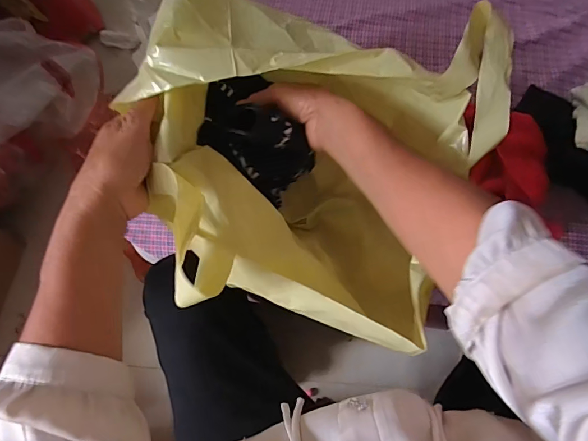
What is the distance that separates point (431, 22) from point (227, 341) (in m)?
0.60

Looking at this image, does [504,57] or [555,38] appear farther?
[555,38]

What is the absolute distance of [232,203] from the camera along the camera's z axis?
14.68 inches

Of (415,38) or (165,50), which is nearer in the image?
(165,50)

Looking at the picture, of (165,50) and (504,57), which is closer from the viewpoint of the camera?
(165,50)

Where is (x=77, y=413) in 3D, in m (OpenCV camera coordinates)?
(-0.148, 0.132, 0.277)

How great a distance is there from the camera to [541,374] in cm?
22.6

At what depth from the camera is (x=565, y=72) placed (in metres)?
0.66

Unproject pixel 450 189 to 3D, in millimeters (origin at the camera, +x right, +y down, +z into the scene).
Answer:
(116, -23, 301)

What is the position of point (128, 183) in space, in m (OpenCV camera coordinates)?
(-0.131, -0.029, 0.324)

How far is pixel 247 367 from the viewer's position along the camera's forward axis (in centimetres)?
45.7

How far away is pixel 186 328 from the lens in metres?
0.46

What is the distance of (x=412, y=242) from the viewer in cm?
33.4

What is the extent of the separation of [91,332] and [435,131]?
0.37 metres

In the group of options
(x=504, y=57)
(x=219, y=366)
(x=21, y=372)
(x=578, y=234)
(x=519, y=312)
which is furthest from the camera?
(x=578, y=234)

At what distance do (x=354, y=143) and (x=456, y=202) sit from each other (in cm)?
11.3

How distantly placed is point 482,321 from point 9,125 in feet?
3.06

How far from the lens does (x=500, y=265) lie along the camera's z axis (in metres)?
0.26

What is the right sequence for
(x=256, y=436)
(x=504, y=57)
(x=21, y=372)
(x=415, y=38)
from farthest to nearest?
(x=415, y=38), (x=504, y=57), (x=256, y=436), (x=21, y=372)

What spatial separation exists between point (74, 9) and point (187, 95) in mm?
1099

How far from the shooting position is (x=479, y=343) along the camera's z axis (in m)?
0.27

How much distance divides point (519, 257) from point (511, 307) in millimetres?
32

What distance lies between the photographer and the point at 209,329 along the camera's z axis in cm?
45.6
